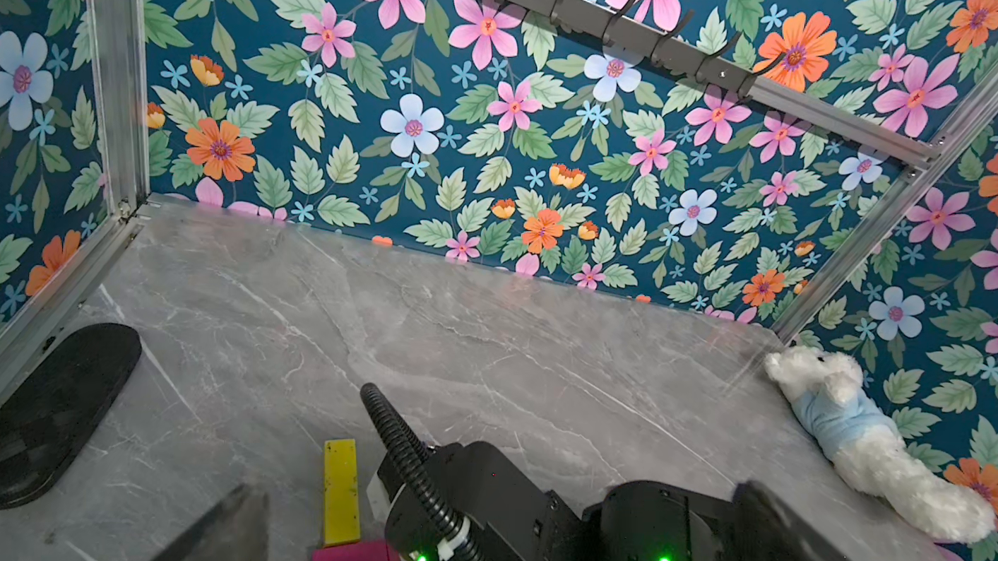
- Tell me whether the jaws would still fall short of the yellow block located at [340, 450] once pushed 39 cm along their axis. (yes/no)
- no
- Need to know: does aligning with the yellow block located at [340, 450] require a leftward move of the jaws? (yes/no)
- yes
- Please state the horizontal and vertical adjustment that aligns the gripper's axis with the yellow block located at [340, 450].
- left by 16.0 cm and down by 28.8 cm
